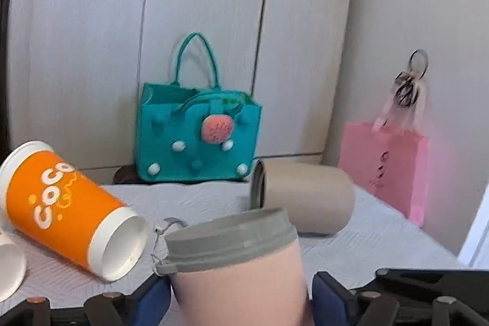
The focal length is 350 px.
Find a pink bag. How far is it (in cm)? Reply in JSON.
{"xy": [385, 158], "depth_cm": 93.2}
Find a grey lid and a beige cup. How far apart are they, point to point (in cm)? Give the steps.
Grey lid: pixel (240, 238), depth ≈ 12.7 cm
Beige cup: pixel (235, 274), depth ≈ 12.6 cm
Gap in the image plane ≈ 1.3 cm
Depth gap = 12.7 - 12.6 = 0.1 cm
Distance = sqrt(gap in the image plane^2 + depth gap^2) = sqrt(1.3^2 + 0.1^2) = 1.3 cm
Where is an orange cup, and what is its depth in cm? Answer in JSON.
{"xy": [47, 198], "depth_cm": 24.7}
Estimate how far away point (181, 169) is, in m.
0.825
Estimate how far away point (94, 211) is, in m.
0.246
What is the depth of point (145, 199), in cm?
40.1
